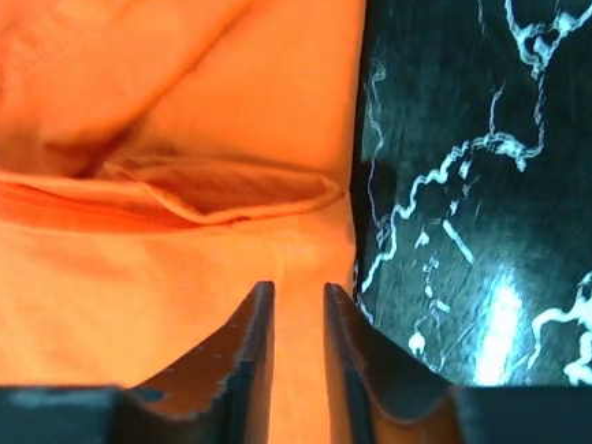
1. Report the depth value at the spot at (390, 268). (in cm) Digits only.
20.0
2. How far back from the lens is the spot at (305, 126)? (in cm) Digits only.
18.7
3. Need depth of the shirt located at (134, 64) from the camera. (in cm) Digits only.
20.0
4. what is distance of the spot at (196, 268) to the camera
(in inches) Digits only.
8.2
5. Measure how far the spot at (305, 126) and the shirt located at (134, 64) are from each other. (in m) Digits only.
0.070
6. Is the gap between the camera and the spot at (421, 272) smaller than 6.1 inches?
No
